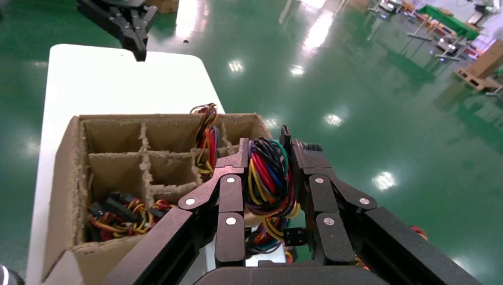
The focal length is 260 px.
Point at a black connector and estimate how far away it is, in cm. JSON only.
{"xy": [112, 205], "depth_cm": 37.7}
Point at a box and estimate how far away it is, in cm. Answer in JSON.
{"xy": [128, 154], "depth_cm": 47.8}
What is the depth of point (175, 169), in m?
0.54
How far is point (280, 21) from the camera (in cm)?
394.6
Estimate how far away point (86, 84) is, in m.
0.90
